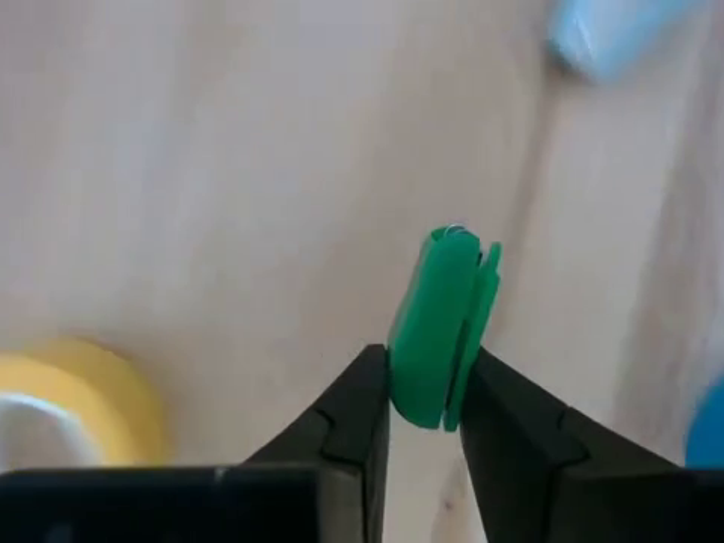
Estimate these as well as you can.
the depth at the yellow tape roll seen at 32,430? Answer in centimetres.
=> Close to 12.7 cm.
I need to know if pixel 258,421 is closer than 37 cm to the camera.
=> yes
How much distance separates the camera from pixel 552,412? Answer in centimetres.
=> 7.2 cm from the camera.
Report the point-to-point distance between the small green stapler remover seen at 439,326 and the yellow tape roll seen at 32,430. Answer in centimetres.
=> Looks like 11.0 cm.
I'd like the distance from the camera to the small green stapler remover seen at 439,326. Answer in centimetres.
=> Roughly 9.4 cm from the viewpoint.
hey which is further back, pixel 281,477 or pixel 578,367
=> My answer is pixel 578,367.
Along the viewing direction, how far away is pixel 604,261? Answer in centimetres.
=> It's 15.6 cm away.
